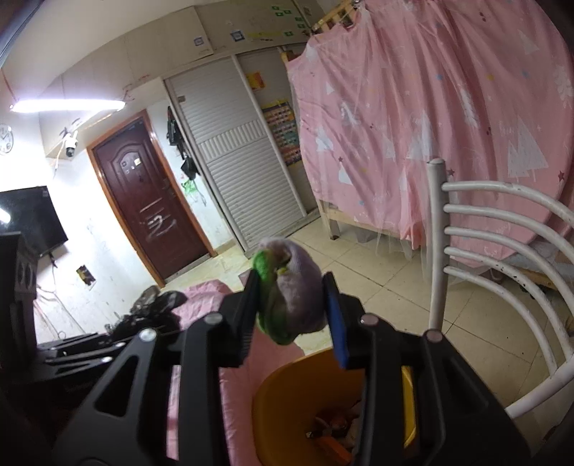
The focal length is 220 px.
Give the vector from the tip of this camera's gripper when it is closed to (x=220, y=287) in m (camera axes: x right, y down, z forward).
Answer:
(-0.133, 0.079, 0.260)

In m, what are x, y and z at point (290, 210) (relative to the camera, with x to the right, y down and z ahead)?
(-0.002, -0.165, 2.316)

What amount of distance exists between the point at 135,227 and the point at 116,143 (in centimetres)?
109.8

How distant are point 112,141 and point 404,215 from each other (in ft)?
10.103

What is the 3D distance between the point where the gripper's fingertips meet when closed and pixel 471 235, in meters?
0.271

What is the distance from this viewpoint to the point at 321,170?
1.566 metres

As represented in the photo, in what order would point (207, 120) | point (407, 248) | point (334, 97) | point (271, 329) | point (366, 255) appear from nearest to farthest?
1. point (271, 329)
2. point (407, 248)
3. point (334, 97)
4. point (366, 255)
5. point (207, 120)

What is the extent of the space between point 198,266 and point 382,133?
2.477 meters

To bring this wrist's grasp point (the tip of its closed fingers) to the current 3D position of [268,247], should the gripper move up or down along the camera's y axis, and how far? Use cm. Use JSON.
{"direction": "up", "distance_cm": 2.5}

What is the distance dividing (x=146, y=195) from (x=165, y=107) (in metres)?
1.099

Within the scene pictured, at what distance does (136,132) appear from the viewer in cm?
204.3

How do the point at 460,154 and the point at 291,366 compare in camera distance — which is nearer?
the point at 291,366

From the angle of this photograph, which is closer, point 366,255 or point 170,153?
point 366,255

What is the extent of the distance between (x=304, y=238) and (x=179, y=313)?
6.042ft

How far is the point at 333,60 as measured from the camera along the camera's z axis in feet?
3.391

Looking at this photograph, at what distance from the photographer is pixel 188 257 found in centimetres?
260.3

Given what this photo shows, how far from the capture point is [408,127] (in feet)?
2.746

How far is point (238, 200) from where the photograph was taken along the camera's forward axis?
2.061m

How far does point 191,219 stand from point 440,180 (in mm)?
2612

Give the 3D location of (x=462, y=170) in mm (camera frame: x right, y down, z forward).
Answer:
(715, -232, 688)

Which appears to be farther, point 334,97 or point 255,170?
point 255,170

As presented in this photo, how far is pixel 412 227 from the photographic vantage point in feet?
3.081

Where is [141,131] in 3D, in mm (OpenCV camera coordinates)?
(-1832, -1164, 2075)

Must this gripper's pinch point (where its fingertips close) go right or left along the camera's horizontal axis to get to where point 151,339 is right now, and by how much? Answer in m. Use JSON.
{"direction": "left", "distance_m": 0.051}

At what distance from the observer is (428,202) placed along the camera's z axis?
2.793 ft

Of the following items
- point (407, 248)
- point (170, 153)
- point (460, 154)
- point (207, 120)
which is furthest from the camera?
point (170, 153)

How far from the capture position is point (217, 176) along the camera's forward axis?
193.0cm
